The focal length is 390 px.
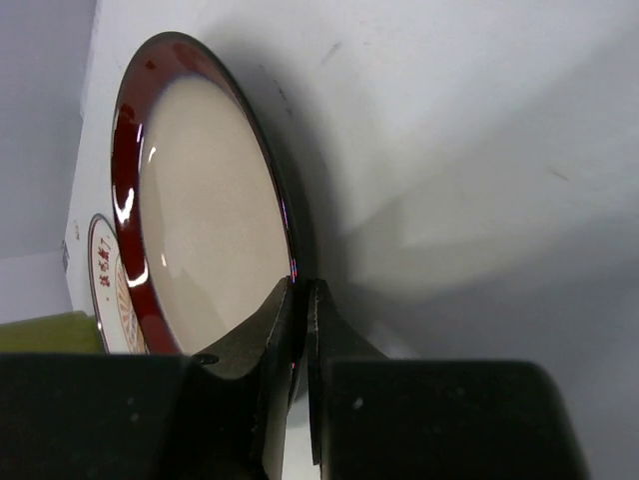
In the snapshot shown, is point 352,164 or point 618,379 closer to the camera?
point 618,379

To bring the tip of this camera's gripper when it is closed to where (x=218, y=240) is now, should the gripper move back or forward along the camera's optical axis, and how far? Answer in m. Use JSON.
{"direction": "forward", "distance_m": 0.048}

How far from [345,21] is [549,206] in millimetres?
89

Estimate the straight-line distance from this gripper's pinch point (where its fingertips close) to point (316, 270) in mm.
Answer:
12

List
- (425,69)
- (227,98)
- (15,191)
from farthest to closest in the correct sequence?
(15,191) → (227,98) → (425,69)

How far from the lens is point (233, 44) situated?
0.184 metres

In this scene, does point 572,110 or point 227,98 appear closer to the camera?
point 572,110

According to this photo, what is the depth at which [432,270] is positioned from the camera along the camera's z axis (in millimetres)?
116

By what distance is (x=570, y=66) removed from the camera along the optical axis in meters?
0.083

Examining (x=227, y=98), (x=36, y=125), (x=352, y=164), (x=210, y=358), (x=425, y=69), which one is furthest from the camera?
(x=36, y=125)

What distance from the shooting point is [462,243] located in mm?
108

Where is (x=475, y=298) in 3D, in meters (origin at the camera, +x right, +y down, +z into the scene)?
(0.042, 0.014, 0.106)

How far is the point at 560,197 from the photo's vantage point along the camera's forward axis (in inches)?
3.45

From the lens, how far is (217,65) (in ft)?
0.463

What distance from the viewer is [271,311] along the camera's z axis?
10.9 centimetres

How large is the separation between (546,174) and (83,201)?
58.2 centimetres

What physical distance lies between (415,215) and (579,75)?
0.172 ft

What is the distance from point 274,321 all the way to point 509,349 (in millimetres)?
62

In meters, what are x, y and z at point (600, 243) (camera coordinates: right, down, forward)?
(0.060, -0.001, 0.083)

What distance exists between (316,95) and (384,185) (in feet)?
0.155

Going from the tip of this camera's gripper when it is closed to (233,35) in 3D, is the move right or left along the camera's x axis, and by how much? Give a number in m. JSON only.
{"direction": "left", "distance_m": 0.035}

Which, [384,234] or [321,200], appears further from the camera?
[321,200]

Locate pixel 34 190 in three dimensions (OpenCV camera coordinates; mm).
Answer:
(-465, -90, 630)

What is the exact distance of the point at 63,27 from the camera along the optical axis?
394 millimetres

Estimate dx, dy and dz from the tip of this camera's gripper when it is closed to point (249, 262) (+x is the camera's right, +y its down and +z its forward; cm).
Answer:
(-2.6, -0.9, 2.7)

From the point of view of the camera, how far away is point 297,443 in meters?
0.189
